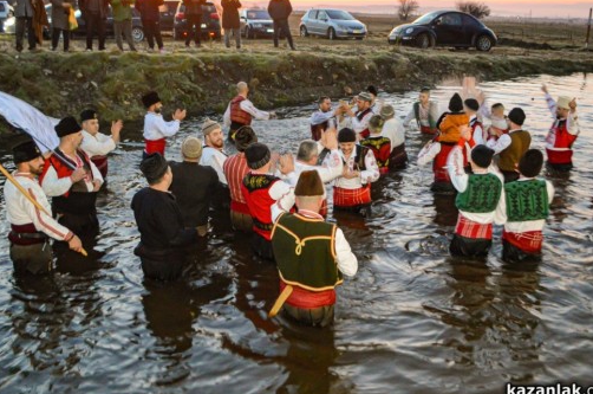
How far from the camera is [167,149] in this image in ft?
47.3

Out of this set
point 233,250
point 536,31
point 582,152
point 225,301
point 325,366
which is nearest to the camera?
point 325,366

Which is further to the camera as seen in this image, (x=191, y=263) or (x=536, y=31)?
(x=536, y=31)

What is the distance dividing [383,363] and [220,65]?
16420 mm

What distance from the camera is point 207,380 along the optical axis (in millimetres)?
5895

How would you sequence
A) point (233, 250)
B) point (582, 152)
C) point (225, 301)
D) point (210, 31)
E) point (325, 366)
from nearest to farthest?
1. point (325, 366)
2. point (225, 301)
3. point (233, 250)
4. point (582, 152)
5. point (210, 31)

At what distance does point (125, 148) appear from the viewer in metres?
14.5

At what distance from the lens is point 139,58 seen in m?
19.3

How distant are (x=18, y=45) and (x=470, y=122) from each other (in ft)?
46.6

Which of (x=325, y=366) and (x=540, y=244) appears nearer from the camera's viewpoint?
(x=325, y=366)

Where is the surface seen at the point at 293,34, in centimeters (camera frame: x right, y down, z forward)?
(-20, -1068, 3809)

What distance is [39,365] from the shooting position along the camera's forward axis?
6.03 metres

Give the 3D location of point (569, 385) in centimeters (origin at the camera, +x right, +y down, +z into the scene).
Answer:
(270, 186, 581)

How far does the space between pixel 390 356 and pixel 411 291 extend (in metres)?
1.55

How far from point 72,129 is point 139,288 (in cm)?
240

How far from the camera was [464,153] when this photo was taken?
1026 cm

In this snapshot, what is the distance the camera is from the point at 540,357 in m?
6.26

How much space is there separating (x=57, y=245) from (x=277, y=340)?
4334 millimetres

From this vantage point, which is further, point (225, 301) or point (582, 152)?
point (582, 152)

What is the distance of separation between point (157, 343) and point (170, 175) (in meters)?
2.00

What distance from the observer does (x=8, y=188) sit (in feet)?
23.3

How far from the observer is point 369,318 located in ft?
23.0

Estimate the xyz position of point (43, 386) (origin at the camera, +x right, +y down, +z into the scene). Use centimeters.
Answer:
(-249, 185, 571)
